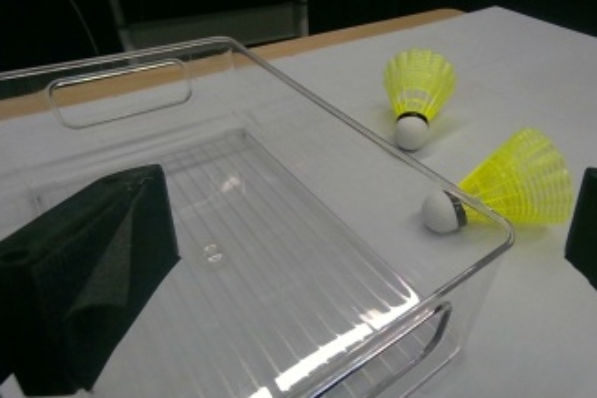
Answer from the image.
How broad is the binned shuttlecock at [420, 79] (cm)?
~5.2 centimeters
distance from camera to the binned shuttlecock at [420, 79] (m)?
~0.321 meters
